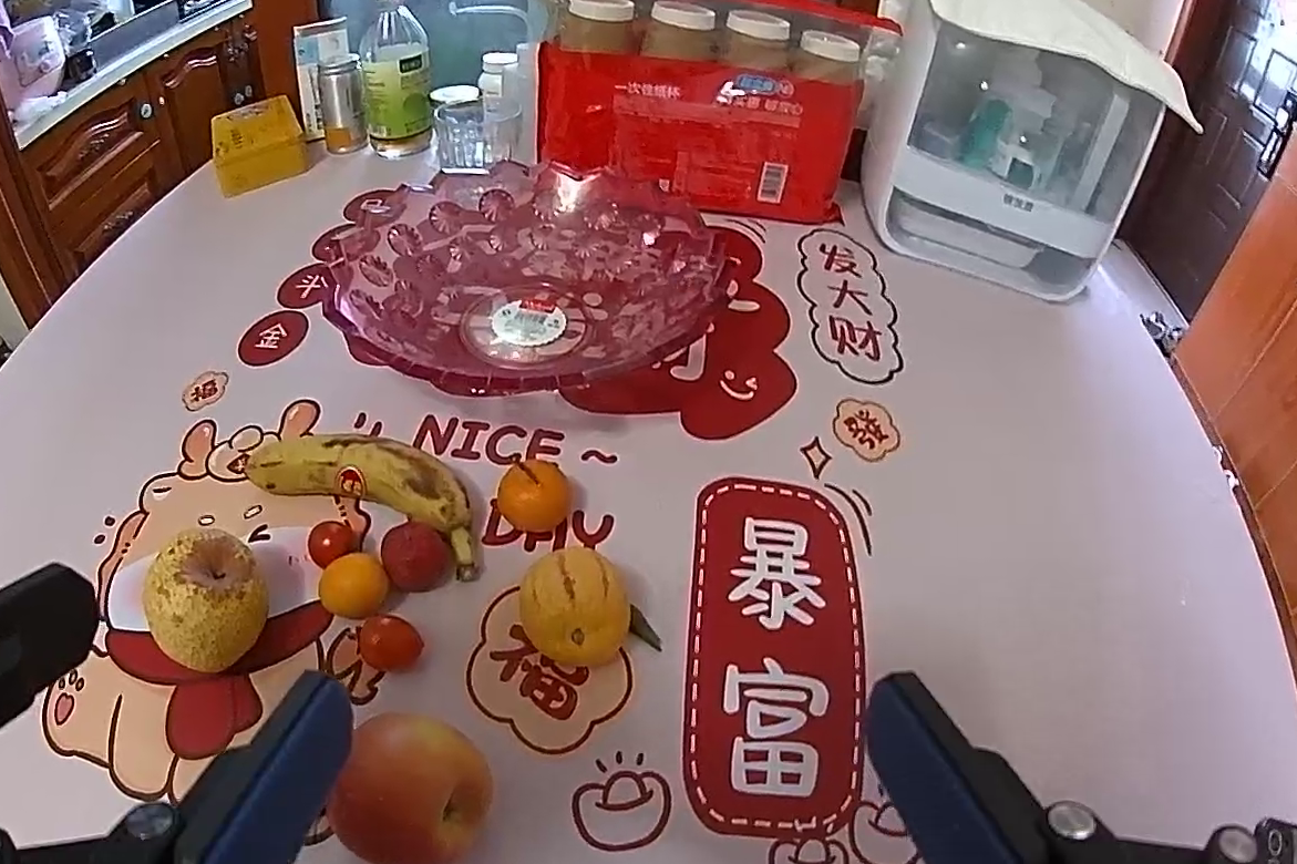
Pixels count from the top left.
Depth comparison of the rough yellowish fruit located at (203, 583) and the orange located at (535, 492): the farther is the orange.
